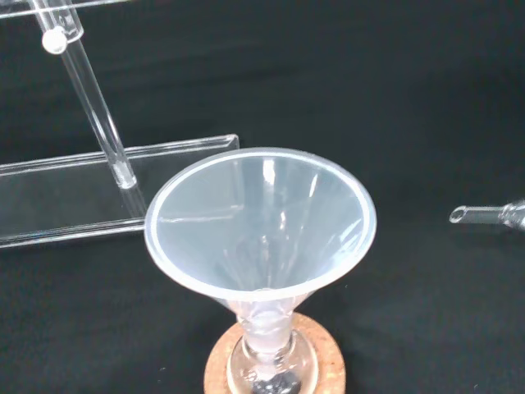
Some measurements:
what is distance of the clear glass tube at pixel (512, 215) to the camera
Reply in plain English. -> Relative to the camera, the clear glass tube at pixel (512, 215) sits at a depth of 36cm.
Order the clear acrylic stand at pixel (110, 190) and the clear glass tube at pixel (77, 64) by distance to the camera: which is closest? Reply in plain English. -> Out of the clear acrylic stand at pixel (110, 190) and the clear glass tube at pixel (77, 64), closest to the camera is the clear glass tube.
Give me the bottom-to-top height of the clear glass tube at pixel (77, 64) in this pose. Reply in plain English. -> The clear glass tube at pixel (77, 64) stands 14cm high.
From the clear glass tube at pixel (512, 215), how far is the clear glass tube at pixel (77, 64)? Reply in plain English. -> Going straight from the clear glass tube at pixel (512, 215) to the clear glass tube at pixel (77, 64) covers 32cm.
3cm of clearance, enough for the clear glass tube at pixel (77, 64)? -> Yes.
